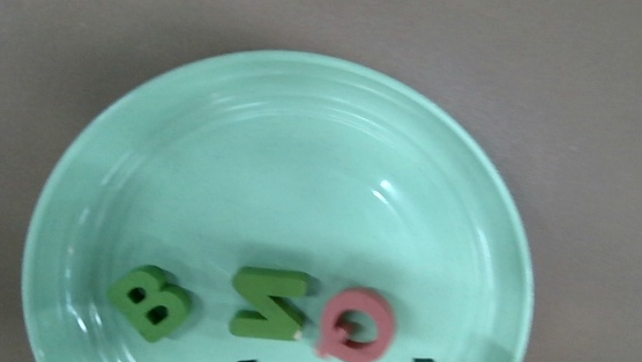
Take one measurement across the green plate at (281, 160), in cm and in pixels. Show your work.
Actual span ≈ 19.3 cm
Edges: (47, 183), (520, 361)
Span in pixels = sqrt((520 - 47)^2 + (361 - 183)^2) = 505 px
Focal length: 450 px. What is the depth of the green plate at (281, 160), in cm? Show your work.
Distance = focal length * actual span / span in pixels = 450 * 19.3 / 505 = 17.2 cm
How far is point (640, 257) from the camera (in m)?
0.203
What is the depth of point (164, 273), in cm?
18.9
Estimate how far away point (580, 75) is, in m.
0.185
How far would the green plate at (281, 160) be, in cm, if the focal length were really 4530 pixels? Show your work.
Distance = focal length * actual span / span in pixels = 4530 * 19.3 / 505 = 173.1 cm
